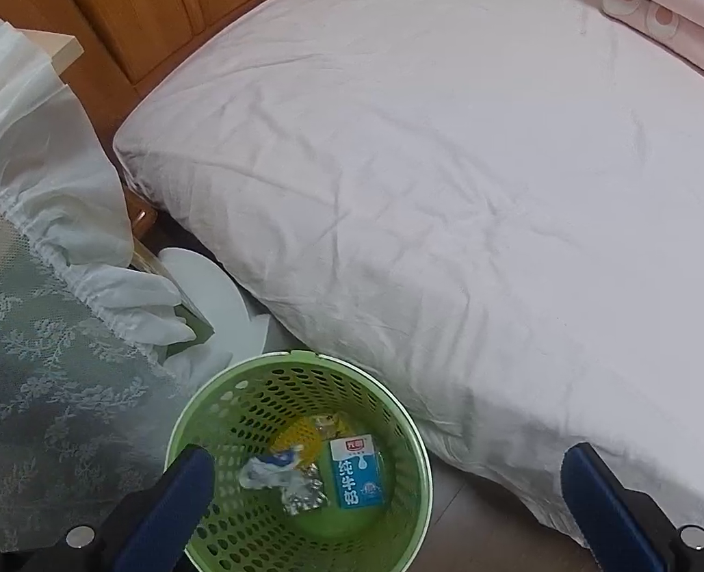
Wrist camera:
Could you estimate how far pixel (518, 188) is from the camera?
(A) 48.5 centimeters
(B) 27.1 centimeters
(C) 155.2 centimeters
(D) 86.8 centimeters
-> (A) 48.5 centimeters
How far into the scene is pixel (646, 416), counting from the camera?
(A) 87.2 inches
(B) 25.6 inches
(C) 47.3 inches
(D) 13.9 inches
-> (D) 13.9 inches
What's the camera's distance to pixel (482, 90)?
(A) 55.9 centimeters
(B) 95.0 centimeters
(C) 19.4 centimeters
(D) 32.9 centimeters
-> (A) 55.9 centimeters
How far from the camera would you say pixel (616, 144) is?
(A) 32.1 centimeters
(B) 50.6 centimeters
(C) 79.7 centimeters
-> (B) 50.6 centimeters
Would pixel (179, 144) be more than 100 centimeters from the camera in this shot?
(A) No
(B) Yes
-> (A) No
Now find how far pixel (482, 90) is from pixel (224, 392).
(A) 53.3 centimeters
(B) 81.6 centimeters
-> (A) 53.3 centimeters
